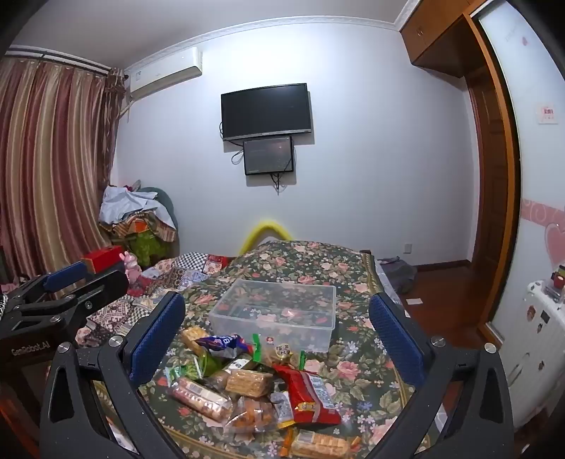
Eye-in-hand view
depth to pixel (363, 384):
0.29 metres.
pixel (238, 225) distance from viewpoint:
1.88 metres.
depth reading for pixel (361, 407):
0.24 metres.
